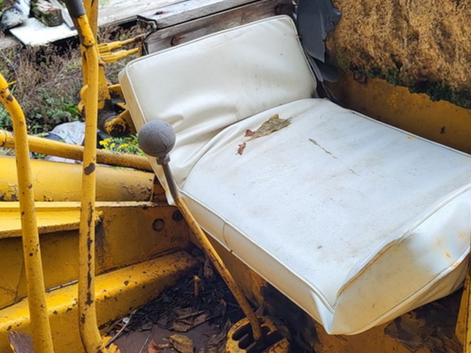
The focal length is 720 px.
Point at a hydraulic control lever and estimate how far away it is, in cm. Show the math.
Position in the image: (161, 149)
Edges: (146, 124), (261, 342)
Span in pixels = √((261 − 146)² + (342 − 124)²) = 246 px
Real span ≈ 41.4 cm
Distance from the camera = focal length × real span ÷ span in pixels = 720 × 41.4 ÷ 246 = 121.2 cm
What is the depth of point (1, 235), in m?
1.23
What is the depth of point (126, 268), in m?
1.48
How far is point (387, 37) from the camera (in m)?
1.55
